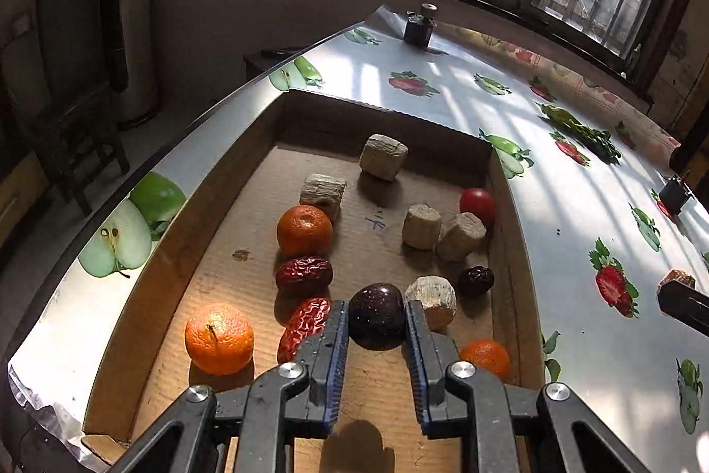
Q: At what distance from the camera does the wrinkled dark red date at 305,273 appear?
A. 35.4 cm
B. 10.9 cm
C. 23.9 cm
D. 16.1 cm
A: D
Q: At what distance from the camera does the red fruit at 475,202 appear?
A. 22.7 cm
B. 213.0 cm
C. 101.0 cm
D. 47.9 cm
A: A
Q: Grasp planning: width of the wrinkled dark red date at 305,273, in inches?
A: 0.8 in.
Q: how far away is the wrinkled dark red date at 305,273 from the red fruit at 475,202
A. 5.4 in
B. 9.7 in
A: A
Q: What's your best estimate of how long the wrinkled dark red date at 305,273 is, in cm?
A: 3.1 cm.
